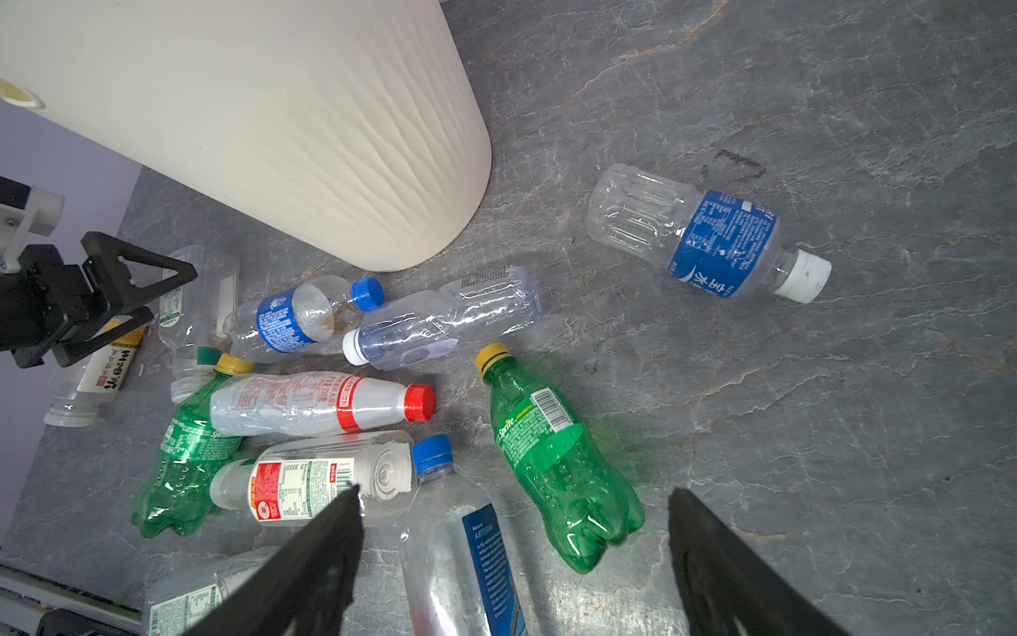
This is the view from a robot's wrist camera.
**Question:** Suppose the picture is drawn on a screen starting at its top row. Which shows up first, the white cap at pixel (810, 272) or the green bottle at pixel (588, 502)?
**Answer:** The white cap

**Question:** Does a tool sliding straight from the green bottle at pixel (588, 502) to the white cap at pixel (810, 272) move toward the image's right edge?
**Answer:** Yes

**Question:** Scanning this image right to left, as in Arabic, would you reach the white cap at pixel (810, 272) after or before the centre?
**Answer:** Before

